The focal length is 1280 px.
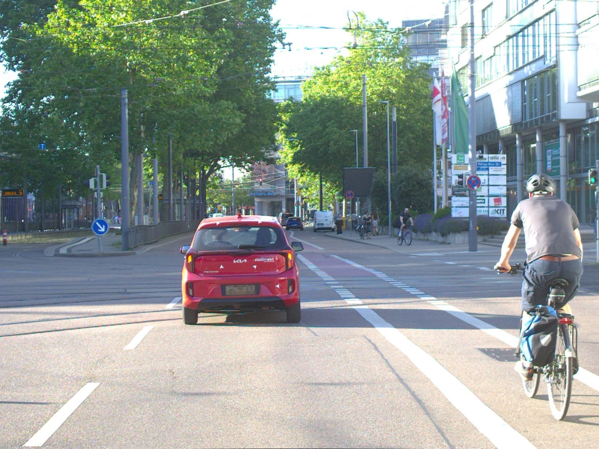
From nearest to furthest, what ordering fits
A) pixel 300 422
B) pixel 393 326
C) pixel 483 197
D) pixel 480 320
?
pixel 300 422 < pixel 393 326 < pixel 480 320 < pixel 483 197

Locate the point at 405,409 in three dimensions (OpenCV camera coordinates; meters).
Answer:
(0.78, 1.35, 9.43)

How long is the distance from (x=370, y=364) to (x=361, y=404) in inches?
92.7

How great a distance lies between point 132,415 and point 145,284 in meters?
17.1

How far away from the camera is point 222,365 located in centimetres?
1203

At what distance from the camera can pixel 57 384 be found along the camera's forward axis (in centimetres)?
1087

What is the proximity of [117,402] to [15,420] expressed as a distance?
3.23 ft

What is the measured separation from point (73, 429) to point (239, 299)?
793 centimetres

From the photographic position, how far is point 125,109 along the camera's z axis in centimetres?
5644

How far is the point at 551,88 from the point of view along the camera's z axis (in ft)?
250

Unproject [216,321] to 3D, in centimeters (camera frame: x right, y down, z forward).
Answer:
(-111, 129, 1723)

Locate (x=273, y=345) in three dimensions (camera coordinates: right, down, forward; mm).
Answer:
(-279, 1300, 13819)

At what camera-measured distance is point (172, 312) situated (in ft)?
62.3

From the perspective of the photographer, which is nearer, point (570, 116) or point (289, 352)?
point (289, 352)

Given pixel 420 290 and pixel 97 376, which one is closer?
pixel 97 376

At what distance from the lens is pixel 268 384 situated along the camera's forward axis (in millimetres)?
10748

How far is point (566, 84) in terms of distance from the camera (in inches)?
2827

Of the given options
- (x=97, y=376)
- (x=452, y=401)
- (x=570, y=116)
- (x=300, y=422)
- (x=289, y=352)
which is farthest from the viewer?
(x=570, y=116)

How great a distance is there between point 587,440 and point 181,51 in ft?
157

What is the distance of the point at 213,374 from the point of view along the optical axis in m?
11.5

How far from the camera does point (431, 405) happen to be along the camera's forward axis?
978 cm

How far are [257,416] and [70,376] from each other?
9.25ft

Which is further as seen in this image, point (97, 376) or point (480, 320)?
point (480, 320)
